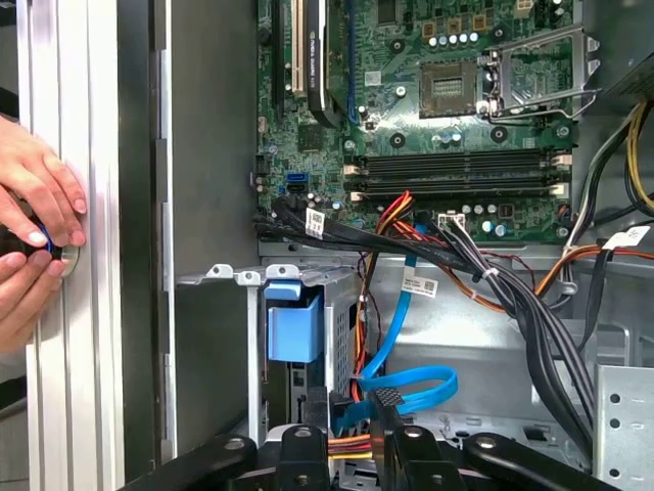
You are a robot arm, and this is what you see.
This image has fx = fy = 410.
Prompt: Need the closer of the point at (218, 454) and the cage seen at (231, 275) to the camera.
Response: The point at (218, 454).

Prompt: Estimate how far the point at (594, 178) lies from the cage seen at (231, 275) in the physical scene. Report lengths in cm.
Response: 25.7 centimetres.

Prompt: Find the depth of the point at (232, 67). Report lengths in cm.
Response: 30.0 centimetres.

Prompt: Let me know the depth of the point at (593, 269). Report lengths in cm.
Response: 22.6 centimetres.

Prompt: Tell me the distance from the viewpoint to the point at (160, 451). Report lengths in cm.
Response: 20.5 centimetres.

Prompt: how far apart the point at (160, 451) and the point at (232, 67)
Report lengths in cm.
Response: 25.7 centimetres.

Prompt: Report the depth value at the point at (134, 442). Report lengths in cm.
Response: 20.3 centimetres.

